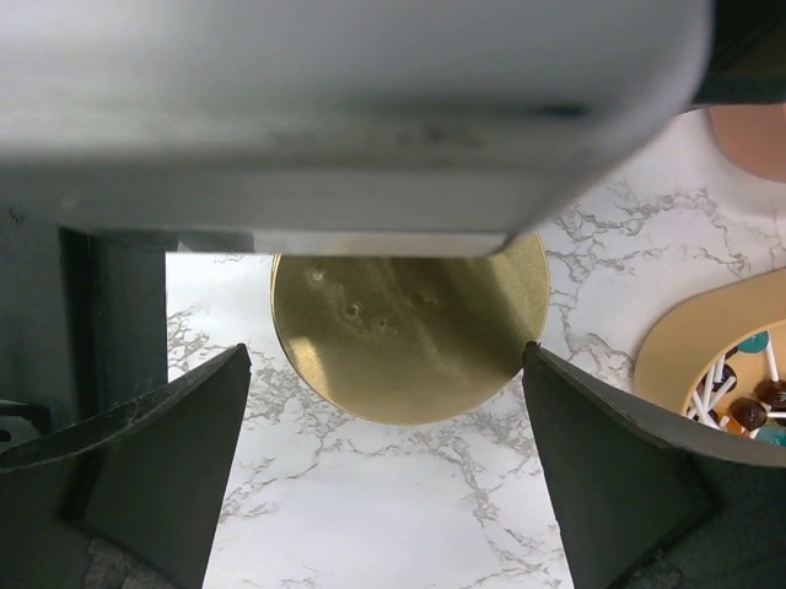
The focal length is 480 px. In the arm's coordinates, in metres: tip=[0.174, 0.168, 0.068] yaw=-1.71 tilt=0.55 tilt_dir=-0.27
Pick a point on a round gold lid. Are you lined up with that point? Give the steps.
Round gold lid: pixel (402, 340)
Spot straight below the gripper: (384, 362)
Offset right in the picture: about 0.005 m
Offset up in the picture: about 0.009 m
Picture right, in the arm's axes = (cos(yaw), sin(yaw)) = (cos(-1.71), sin(-1.71)) = (-0.139, -0.990)
Picture up, in the arm's axes = (-sin(yaw), cos(yaw)) = (0.990, -0.139)
Move = offset right * picture right + offset up * picture up = 0.005 * (-0.139, -0.990) + 0.009 * (0.990, -0.139) = (0.008, -0.006) m
New position = tip + move = (0.174, 0.168) + (0.008, -0.006) = (0.182, 0.162) m
Length of the move = sqrt(0.008^2 + (-0.006)^2) = 0.010 m
Lined up (within 0.02 m)? 0.010 < 0.02, so yes
